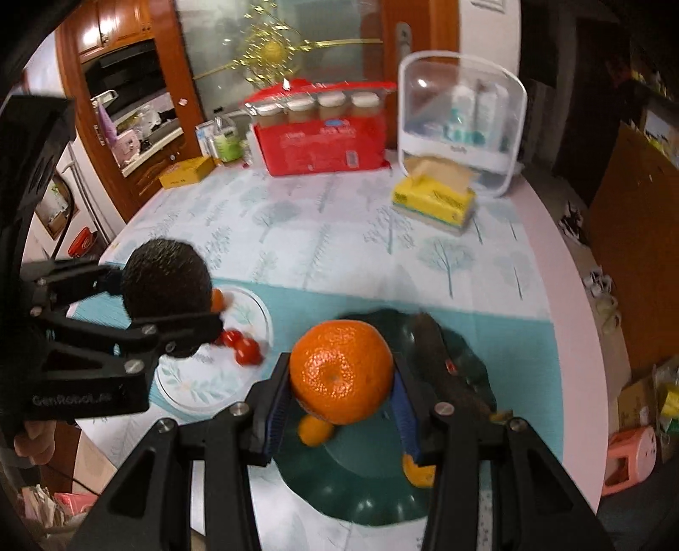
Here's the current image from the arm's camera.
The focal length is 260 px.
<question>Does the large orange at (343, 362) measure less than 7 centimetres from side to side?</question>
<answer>Yes</answer>
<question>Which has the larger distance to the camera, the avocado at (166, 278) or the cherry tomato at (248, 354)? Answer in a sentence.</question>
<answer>Between the avocado at (166, 278) and the cherry tomato at (248, 354), the greater distance from the camera belongs to the cherry tomato.</answer>
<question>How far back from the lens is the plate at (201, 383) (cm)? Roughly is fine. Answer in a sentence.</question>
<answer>Seen from the camera, the plate at (201, 383) lies at a depth of 29 centimetres.</answer>
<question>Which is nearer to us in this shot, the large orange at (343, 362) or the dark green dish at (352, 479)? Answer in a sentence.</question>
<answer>Of the large orange at (343, 362) and the dark green dish at (352, 479), the camera is closer to the large orange.</answer>
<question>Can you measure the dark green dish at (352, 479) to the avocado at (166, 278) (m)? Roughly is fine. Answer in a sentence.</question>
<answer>The distance from the dark green dish at (352, 479) to the avocado at (166, 278) is 0.24 metres.</answer>
